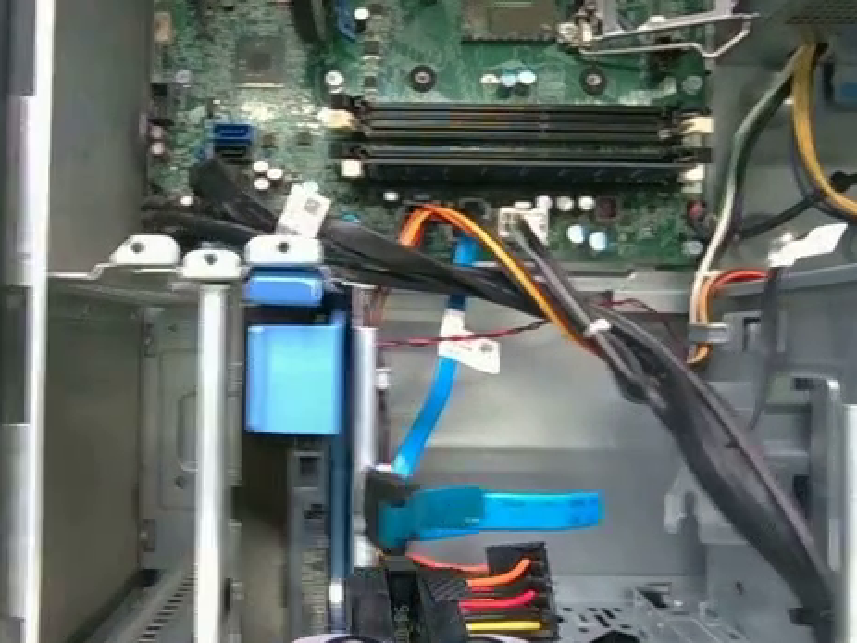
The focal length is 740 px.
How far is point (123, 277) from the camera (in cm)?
19.9
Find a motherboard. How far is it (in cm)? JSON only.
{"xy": [367, 25], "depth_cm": 32.6}
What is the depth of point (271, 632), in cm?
18.3
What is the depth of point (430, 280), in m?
0.266
